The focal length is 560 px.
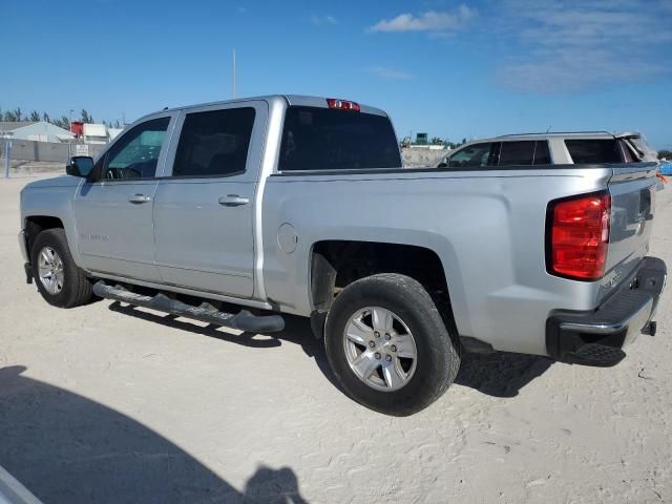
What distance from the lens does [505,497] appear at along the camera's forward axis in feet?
8.91

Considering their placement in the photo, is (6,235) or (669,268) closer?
(669,268)

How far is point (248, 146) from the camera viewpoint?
4156 millimetres

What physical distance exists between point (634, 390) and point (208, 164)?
11.7ft

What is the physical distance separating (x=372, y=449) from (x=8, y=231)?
402 inches

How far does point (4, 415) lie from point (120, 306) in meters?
2.48

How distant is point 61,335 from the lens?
497 centimetres

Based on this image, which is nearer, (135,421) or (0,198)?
(135,421)

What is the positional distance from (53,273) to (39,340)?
122 cm

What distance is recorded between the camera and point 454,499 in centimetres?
271

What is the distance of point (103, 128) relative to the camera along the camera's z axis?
48.2 metres

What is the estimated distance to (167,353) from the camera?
15.0 feet

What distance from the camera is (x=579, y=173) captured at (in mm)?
2727

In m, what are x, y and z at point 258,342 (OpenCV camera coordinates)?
(-0.67, 0.79, 4.84)

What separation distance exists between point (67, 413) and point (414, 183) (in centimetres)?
261

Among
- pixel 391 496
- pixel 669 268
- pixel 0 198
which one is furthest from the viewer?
pixel 0 198

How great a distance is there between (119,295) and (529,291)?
12.0 feet

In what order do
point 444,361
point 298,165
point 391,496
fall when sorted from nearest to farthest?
point 391,496, point 444,361, point 298,165

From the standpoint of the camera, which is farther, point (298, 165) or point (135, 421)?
point (298, 165)

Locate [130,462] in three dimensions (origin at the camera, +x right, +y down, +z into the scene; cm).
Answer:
(-110, 113, 299)

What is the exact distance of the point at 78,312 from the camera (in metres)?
5.68

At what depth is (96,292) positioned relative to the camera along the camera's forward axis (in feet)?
17.3

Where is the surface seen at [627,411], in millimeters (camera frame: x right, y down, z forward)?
(1863, 1017, 3566)
